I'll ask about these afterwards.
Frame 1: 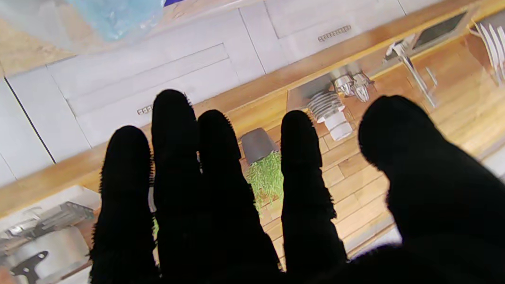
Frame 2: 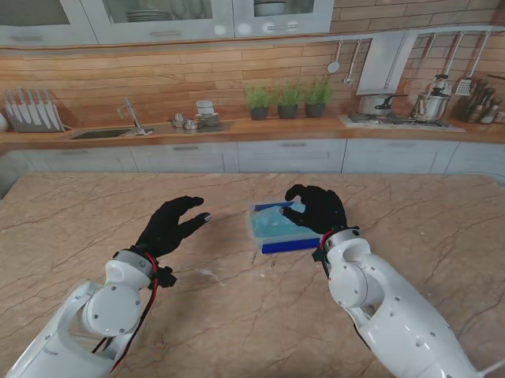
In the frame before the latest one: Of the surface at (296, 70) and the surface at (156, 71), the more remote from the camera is the surface at (296, 70).
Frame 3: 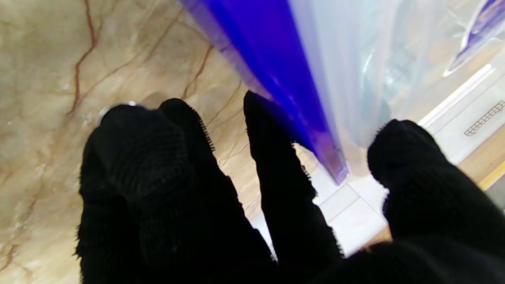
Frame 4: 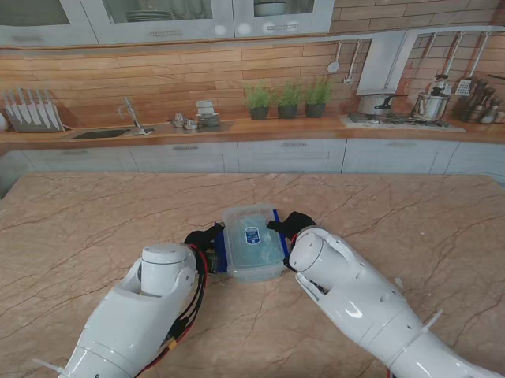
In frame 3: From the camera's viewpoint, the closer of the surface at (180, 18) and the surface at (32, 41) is the surface at (32, 41).
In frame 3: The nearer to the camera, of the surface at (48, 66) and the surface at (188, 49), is the surface at (48, 66).
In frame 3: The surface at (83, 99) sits 0.103 m from the camera.
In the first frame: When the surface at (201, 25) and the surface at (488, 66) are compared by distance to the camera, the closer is the surface at (201, 25).
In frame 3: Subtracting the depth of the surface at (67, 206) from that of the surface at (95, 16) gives -0.061 m.
